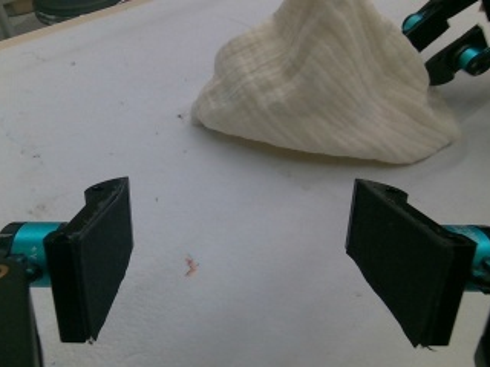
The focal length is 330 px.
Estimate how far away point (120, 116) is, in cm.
27.9
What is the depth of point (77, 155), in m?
0.248
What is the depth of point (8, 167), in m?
0.242
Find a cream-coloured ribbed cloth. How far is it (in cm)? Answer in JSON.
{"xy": [317, 87], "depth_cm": 21.8}
